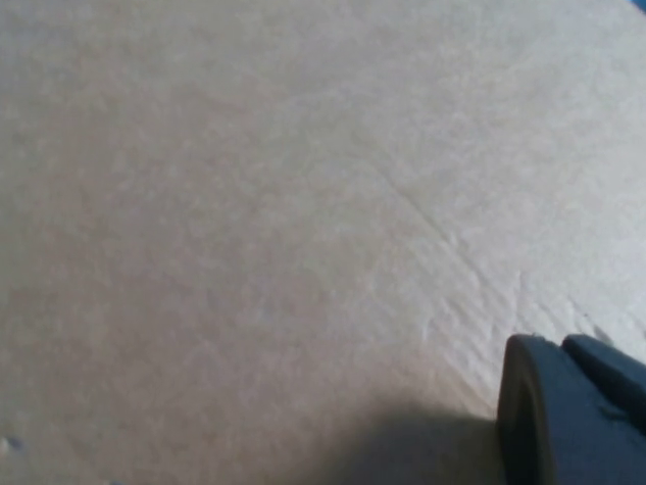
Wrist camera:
### which is nearer, point (509,195) or point (72,114)
Point (72,114).

### Between point (57,272) and point (500,19), what's closest to the camera?
Point (57,272).

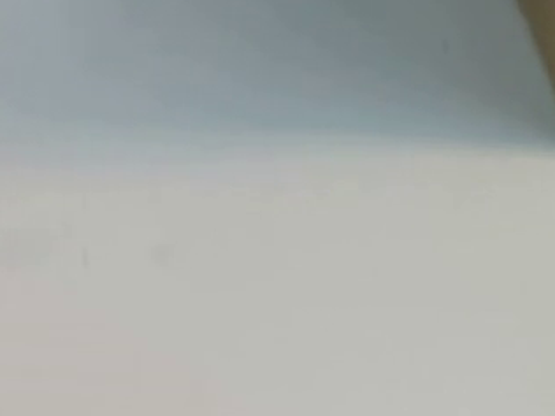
### which is nearer, point (243,371) or point (461,186)
Point (243,371).

### Between point (246,315) and point (545,85), what's closest to the camera?
Point (246,315).

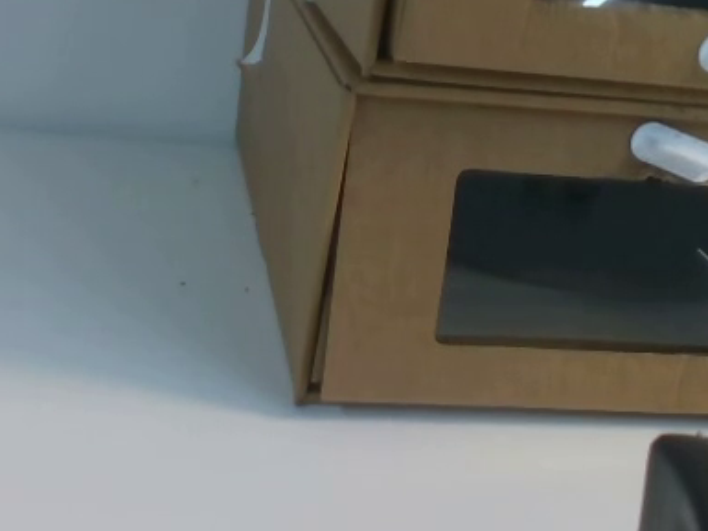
### which is nearer, point (67,280) or point (85,399)
Point (85,399).

### Between point (422,384) and point (530,19), what's closest to the camera?
Point (530,19).

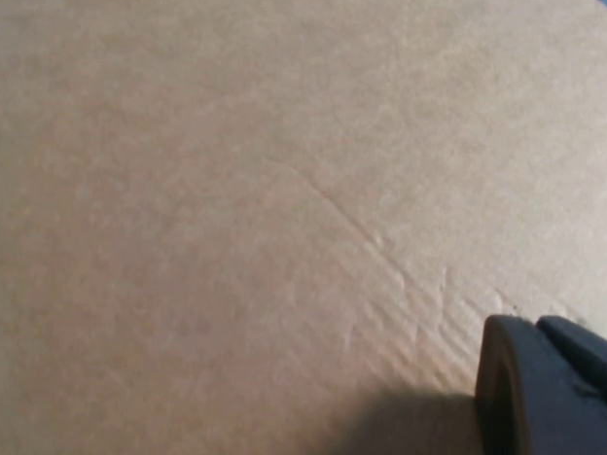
### which is nearer, point (460,447) or point (558,131)
Point (460,447).

### Between point (192,413) and point (595,316), what's closest to the camera?
Point (192,413).

